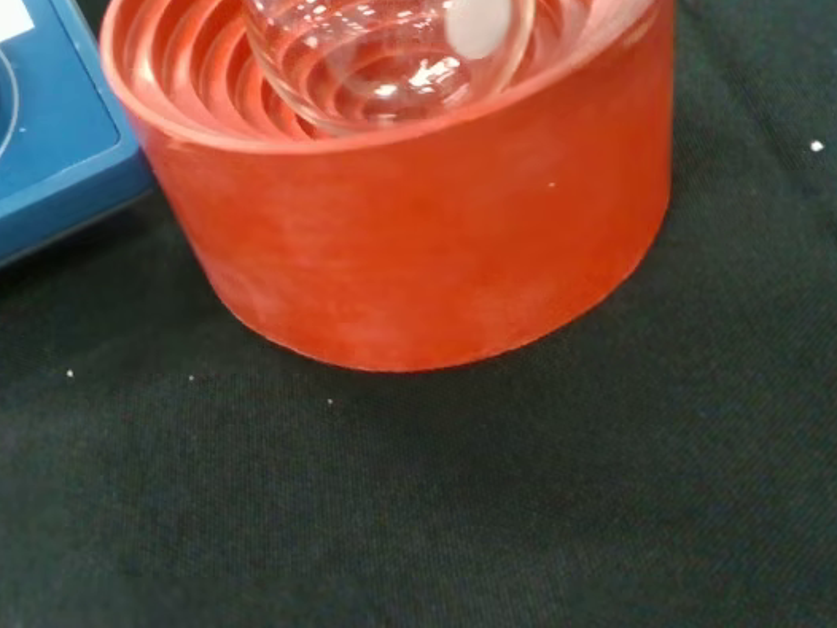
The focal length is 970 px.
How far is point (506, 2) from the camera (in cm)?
15.3
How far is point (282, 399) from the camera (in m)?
0.164
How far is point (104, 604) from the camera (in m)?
0.146
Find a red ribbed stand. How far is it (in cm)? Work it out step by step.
Location: (436, 242)
Endpoints: (165, 190), (672, 66)
Size in the image = √((672 − 165)² + (190 − 66)²) = 522 px
True size ≈ 8.3 cm
Distance from the camera = focal length × true size / size in the image = 970 × 8.3 / 522 = 15.4 cm
